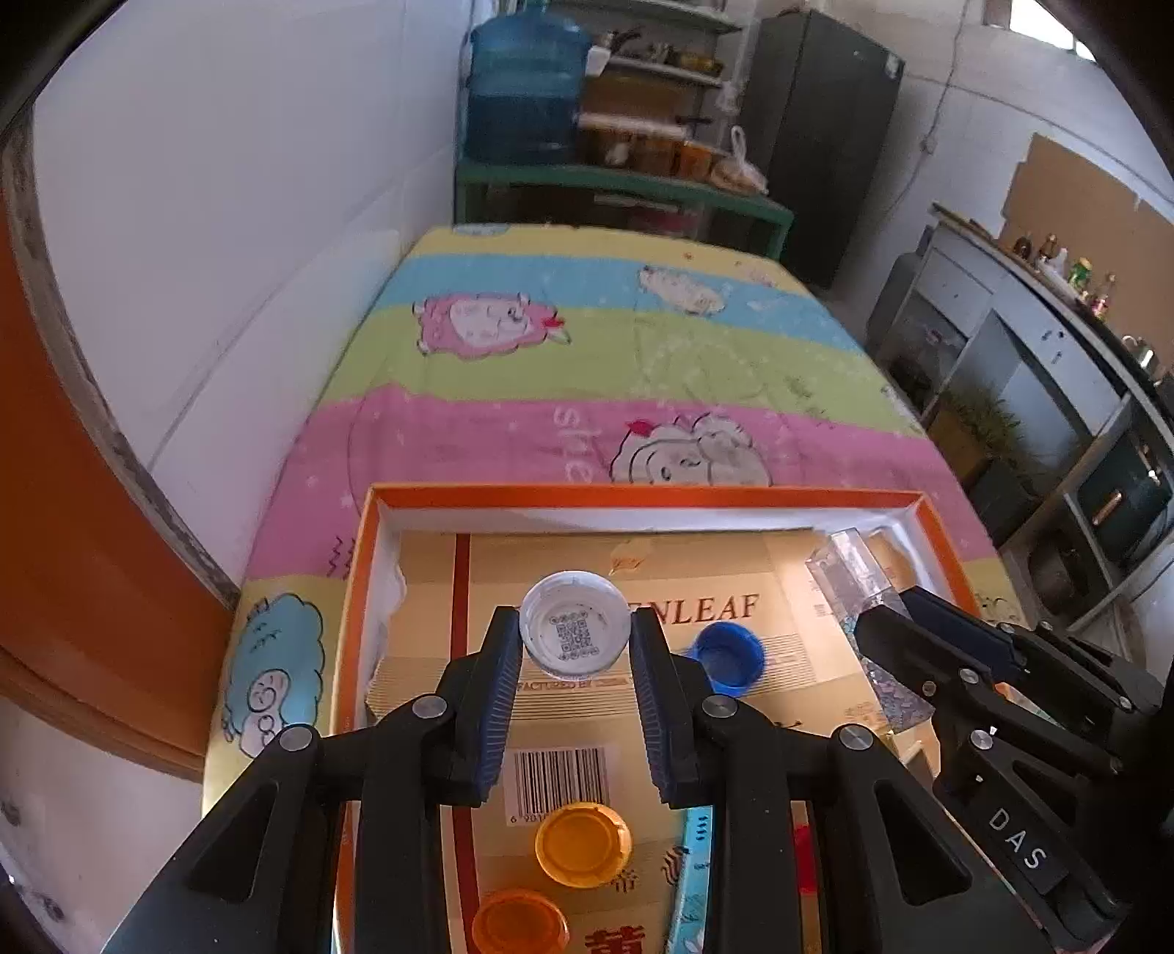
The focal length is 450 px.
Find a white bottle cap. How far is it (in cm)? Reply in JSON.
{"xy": [577, 621], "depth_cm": 11.9}
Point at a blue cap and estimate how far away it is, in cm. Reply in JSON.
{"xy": [727, 650], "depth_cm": 16.7}
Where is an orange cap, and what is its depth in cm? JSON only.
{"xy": [580, 842], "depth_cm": 11.5}
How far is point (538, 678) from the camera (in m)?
0.16
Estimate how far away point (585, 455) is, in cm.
24.3
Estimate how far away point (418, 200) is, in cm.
49.3
